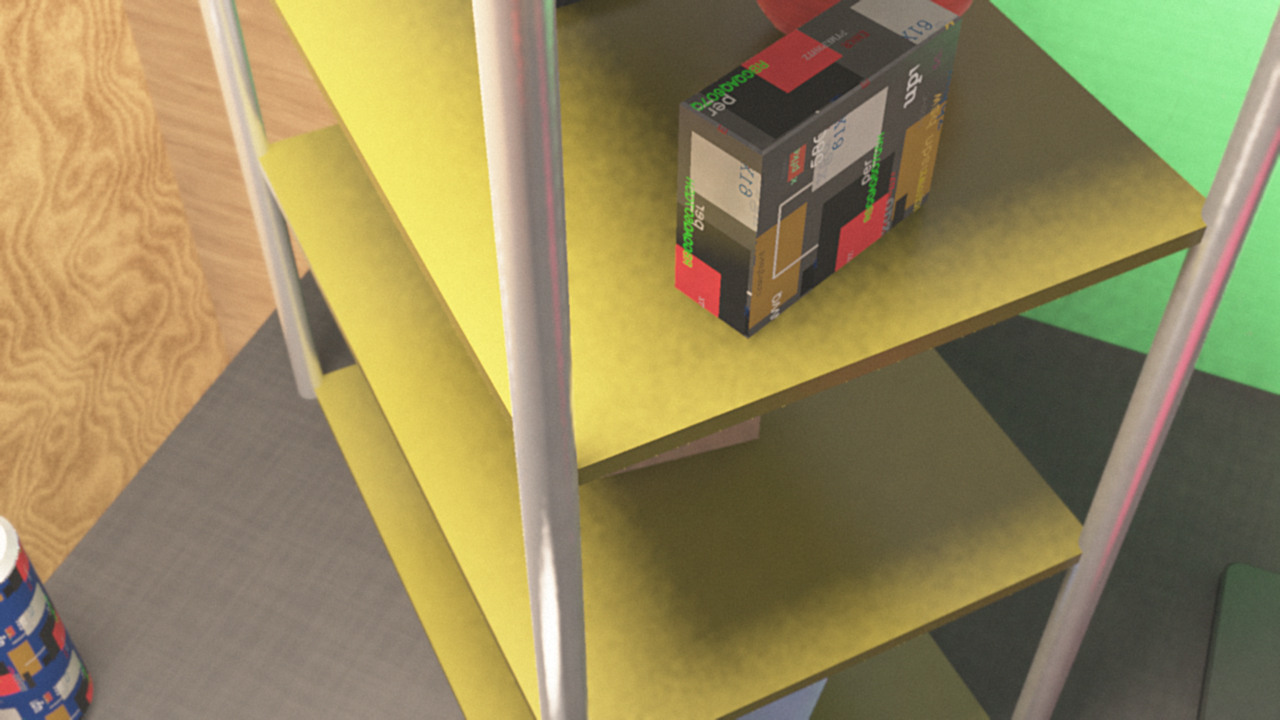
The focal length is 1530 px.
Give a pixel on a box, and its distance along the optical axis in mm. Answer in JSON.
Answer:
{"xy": [809, 154], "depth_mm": 408}

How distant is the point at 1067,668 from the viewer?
0.670 meters

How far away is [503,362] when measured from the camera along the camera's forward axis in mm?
437

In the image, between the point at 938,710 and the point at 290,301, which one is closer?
the point at 938,710

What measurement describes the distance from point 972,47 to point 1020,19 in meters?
0.291

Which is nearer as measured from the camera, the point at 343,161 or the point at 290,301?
the point at 343,161

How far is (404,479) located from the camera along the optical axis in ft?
2.807

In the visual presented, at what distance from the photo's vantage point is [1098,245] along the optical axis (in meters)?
0.470

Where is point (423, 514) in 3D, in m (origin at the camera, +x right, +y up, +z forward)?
(-0.119, -0.085, 0.840)

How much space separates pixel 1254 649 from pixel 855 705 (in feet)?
0.682

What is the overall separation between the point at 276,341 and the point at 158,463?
108 millimetres

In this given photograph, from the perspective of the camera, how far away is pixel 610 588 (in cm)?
59.7

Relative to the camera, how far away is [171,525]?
844 millimetres

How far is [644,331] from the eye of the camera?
446 mm

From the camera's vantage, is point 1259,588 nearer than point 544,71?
No

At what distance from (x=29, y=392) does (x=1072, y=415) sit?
77.8 cm

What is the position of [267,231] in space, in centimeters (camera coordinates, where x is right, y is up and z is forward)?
(-19.6, 6.7, 80.3)

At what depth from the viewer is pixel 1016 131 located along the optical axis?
1.659ft
